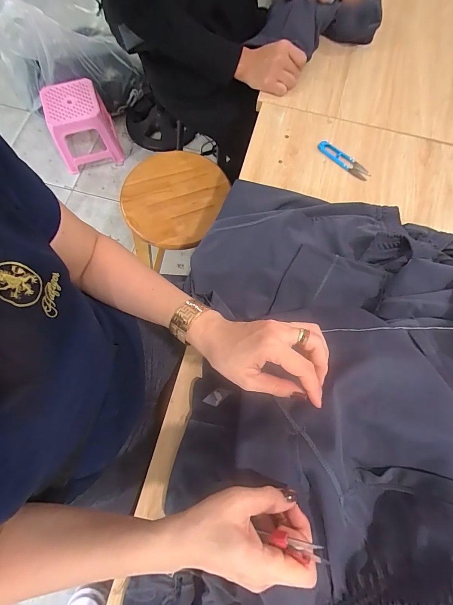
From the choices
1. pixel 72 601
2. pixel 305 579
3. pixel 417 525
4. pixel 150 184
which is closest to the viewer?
pixel 305 579

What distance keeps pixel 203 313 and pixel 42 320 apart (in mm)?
157

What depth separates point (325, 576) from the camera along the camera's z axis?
0.283 metres

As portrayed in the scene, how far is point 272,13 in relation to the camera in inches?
29.19

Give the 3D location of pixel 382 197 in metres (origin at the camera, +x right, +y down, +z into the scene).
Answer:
(0.310, -0.208, 0.610)

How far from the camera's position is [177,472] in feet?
1.419

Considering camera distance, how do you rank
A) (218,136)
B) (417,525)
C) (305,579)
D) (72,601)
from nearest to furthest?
(305,579) < (417,525) < (72,601) < (218,136)

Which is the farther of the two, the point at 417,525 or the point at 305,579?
the point at 417,525

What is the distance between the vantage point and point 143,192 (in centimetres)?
77.6

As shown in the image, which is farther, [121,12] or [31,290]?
[121,12]

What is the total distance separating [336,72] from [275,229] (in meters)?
0.439

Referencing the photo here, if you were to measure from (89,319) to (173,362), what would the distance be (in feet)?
0.810

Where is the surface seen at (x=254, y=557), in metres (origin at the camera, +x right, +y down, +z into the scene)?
(0.022, 0.197, 0.238)

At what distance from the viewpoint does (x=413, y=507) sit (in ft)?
0.897

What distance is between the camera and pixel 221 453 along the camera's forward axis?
0.382m

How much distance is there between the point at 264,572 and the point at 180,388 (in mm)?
284

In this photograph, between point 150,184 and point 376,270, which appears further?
point 150,184

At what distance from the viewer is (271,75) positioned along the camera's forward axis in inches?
25.54

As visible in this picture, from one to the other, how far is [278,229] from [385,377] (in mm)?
318

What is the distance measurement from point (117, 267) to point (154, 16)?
0.651 metres

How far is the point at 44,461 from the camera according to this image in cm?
26.0

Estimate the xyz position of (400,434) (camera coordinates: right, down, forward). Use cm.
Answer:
(16.5, 12.5, 29.1)

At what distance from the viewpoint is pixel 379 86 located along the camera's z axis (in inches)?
26.50
